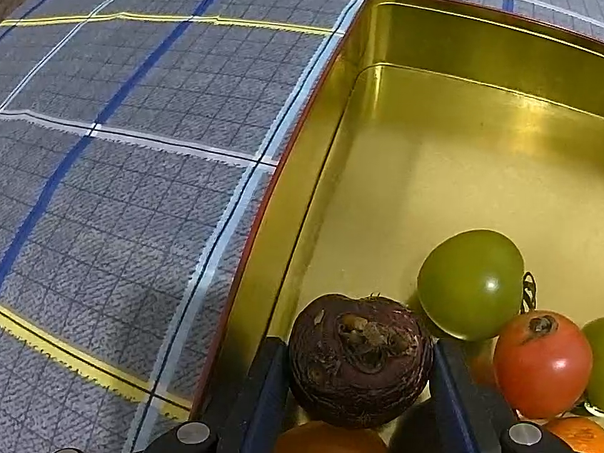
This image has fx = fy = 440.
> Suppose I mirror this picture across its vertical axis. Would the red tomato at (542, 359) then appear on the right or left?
left
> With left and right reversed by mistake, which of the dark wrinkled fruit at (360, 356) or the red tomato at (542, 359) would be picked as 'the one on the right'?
the dark wrinkled fruit
